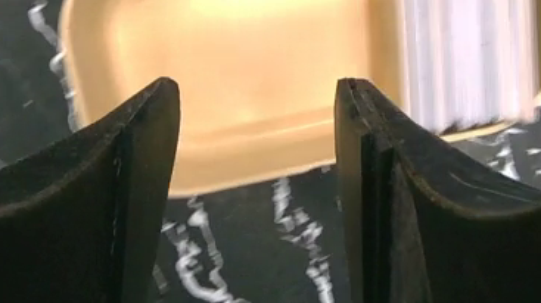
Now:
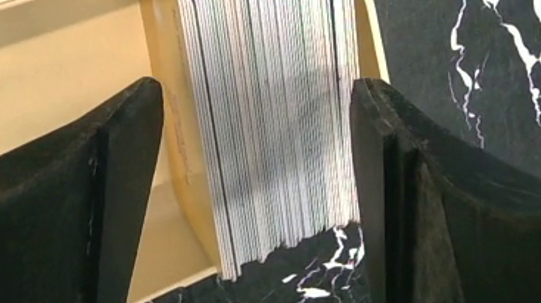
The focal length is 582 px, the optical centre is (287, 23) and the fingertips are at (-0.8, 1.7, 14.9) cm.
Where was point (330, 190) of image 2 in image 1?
[502, 83]
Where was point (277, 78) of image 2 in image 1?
out of view
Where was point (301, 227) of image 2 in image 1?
[473, 112]
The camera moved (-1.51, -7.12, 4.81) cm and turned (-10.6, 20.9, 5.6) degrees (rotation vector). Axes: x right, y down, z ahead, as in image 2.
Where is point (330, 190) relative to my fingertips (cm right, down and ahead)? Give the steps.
Match in image 1: (502, 83)
Lens distortion: small
Without the rotation = (502, 83) rotated by (10.6, -20.9, -5.6) degrees = (280, -36)
Disparity in y = -36 - 190 = -226 px
Pixels from centre = -36 - 23 = -59 px
Depth = (focal length * move down - pixels from centre * move ahead) / disparity = (582 * (-7.12) - (-59) * 4.81) / (-226) = (-4143.84 - (-283.79)) / (-226) = -3860.05 / (-226) = 17.1 cm
Right of the camera = (x - centre x) * depth / focal length = (330 - 287) * 17.1 / 582 = 1.3 cm
Down from the camera = (y - centre y) * depth / focal length = (190 - 23) * 17.1 / 582 = 4.9 cm
From the fingertips = (right, down, depth) - fingertips = (1.3, 4.9, 17.1) - (-0.8, 1.7, 14.9) = (2.1, 3.2, 2.2) cm
Between the fingers? no
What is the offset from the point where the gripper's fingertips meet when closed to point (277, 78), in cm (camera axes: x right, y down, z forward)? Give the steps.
Match in image 1: out of view, so can't triangulate
Depth ~ 15.5 cm
Right of the camera = (x - centre x) * depth / focal length = (277 - 287) * 15.5 / 582 = -0.3 cm
Down from the camera = (y - centre y) * depth / focal length = (78 - 23) * 15.5 / 582 = 1.5 cm
From the fingertips = (right, down, depth) - fingertips = (-0.3, 1.5, 15.5) - (-0.8, 1.7, 14.9) = (0.5, -0.2, 0.6) cm
Between the fingers? maybe
